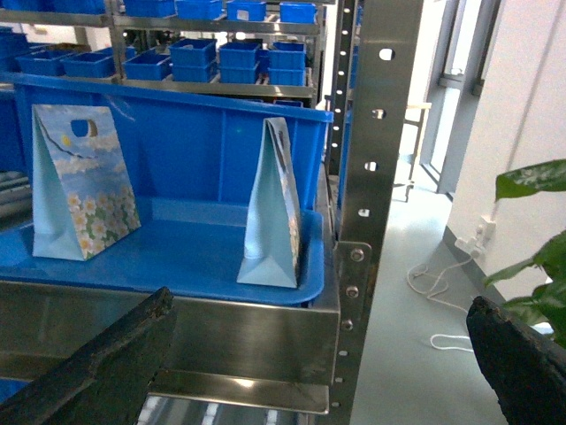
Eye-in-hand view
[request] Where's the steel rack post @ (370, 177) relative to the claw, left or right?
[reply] Right.
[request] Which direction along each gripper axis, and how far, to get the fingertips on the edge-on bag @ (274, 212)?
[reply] Left by 0.027m, then down by 0.081m, then forward by 0.198m.
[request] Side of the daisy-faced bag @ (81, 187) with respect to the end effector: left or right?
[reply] Left.
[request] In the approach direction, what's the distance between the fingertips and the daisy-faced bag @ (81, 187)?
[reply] Roughly 0.243m.
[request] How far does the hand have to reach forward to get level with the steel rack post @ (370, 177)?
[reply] Roughly 0.254m.
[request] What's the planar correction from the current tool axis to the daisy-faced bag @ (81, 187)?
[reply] Left by 0.226m, then down by 0.078m.
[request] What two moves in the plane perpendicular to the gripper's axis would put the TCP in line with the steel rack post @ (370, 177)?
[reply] Right by 0.067m, then down by 0.070m.
